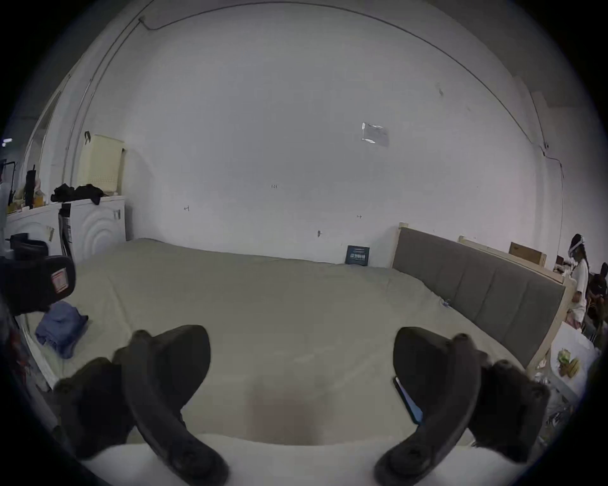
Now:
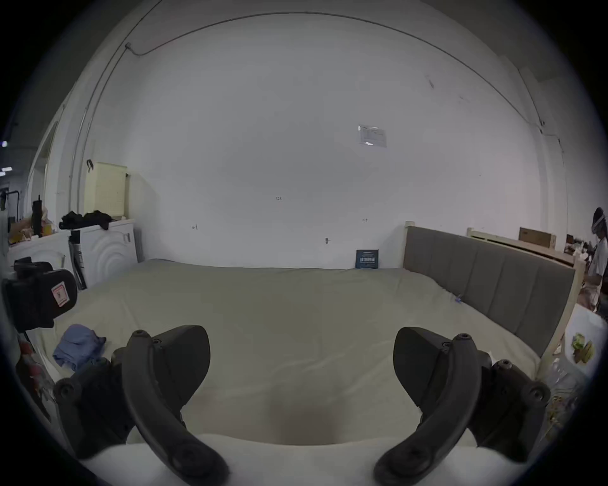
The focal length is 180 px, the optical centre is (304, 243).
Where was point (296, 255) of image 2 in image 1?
[286, 245]
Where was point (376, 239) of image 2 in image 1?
[369, 237]
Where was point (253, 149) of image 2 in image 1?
[254, 135]
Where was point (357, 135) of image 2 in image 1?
[359, 133]
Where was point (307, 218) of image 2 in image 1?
[302, 209]
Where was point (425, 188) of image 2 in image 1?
[422, 192]
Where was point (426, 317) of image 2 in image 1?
[414, 319]
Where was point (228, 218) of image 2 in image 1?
[221, 202]
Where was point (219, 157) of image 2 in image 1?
[219, 139]
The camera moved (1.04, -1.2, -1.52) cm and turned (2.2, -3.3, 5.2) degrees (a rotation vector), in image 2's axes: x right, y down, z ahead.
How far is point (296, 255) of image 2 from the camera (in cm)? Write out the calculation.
Match in image 1: (286, 245)
Lens distortion: small
Without the rotation = (286, 245) rotated by (-2.2, 3.3, -5.2) degrees = (297, 253)
Shift in y = 253 - 255 = -2 px, too small to triangulate
Estimated depth ~ 123.4 cm
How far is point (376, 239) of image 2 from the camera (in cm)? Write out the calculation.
Match in image 1: (369, 237)
Lens distortion: small
Without the rotation = (369, 237) rotated by (-2.2, 3.3, -5.2) degrees = (380, 237)
Shift in x = 380 - 376 = 4 px, too small to triangulate
Estimated depth ~ 124.1 cm
